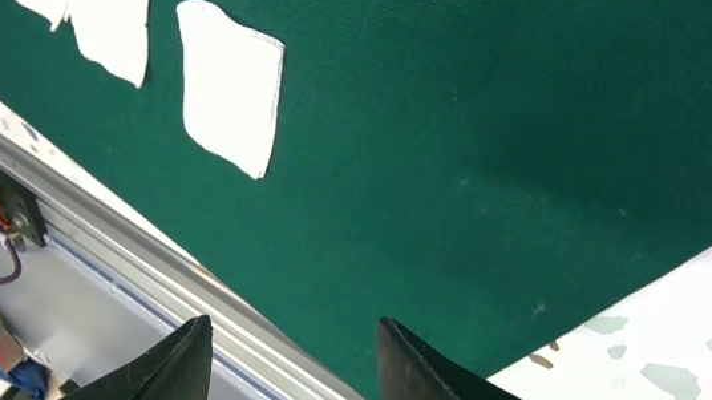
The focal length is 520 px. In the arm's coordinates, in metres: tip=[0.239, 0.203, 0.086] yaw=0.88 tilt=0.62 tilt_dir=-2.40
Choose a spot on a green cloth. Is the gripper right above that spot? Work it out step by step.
Green cloth: pixel (489, 170)
Spot straight below the gripper: (413, 187)
Offset right in the picture ≈ 0.025 m
Offset up in the picture ≈ 0.018 m
Picture right, in the arm's axes = (cos(yaw), sin(yaw)) = (cos(0.88), sin(0.88)) = (0.637, 0.771)
Picture up, in the arm's axes = (-sin(yaw), cos(yaw)) = (-0.771, 0.637)
Move = offset right × picture right + offset up × picture up = 0.025 × (0.637, 0.771) + 0.018 × (-0.771, 0.637) = (0.002, 0.031) m
Goal = tip + move = (0.239, 0.203) + (0.002, 0.031) = (0.241, 0.234) m
Length of the move = √(0.002² + 0.031²) = 0.031 m
Lined up (within 0.02 m)? 0.031 ≥ 0.02, so no
